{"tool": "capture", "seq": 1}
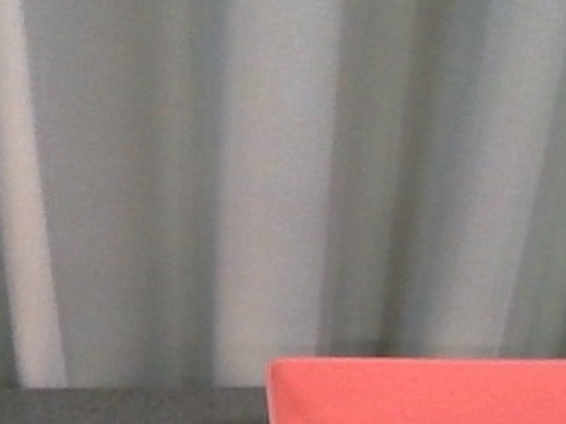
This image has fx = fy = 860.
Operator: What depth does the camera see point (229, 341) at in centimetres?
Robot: 68.3 cm
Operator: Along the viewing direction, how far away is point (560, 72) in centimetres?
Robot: 59.5 cm
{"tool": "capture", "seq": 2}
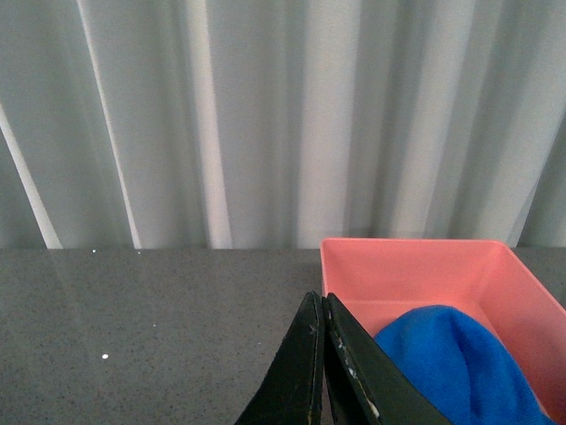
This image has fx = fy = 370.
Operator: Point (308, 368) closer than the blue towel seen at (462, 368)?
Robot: Yes
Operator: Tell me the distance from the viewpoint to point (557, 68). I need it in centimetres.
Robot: 50.5 cm
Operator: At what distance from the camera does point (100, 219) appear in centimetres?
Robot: 70.0 cm
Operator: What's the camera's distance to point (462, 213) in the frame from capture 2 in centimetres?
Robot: 68.6 cm
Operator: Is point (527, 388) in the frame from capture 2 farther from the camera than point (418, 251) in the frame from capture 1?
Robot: No
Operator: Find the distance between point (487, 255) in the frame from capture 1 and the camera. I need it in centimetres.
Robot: 64.7 cm
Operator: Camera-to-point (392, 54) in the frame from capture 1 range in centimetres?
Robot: 62.1 cm
